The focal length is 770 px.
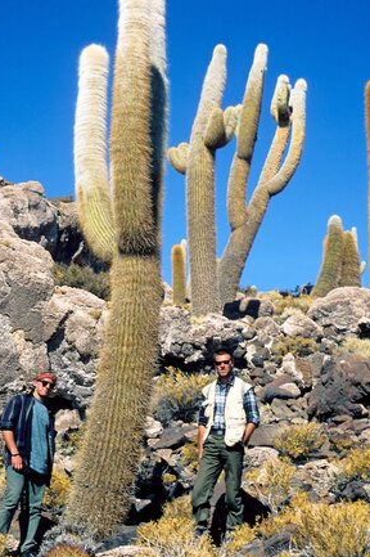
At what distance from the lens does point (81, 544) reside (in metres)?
6.53

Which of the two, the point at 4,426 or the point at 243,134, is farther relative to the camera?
the point at 243,134

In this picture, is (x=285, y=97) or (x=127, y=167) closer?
(x=127, y=167)

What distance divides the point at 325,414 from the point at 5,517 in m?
5.63

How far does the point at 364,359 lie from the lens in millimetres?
11613

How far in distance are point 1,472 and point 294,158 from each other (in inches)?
427

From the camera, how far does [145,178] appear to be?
25.4 ft

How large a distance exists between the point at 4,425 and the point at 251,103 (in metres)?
12.0

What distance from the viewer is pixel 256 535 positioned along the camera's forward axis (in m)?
6.76

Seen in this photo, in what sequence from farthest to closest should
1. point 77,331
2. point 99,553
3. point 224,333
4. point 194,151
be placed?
point 194,151 > point 224,333 > point 77,331 > point 99,553

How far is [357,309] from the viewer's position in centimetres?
1491

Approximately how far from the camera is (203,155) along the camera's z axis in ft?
51.7

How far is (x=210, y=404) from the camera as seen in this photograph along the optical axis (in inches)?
272

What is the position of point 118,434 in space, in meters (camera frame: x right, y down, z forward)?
(-0.62, 1.45, 7.26)

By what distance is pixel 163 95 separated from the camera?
8678 mm

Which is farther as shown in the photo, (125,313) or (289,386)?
(289,386)

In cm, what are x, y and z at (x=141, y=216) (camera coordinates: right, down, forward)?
(-43, -62, 765)

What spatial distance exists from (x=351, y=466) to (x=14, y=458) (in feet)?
12.1

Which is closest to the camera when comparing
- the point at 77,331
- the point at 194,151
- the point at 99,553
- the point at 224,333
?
the point at 99,553

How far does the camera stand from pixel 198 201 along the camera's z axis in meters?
15.7

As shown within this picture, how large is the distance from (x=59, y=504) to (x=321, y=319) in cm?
845

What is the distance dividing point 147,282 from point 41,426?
1755 millimetres

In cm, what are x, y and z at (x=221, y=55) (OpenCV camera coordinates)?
(77, -463, 1578)
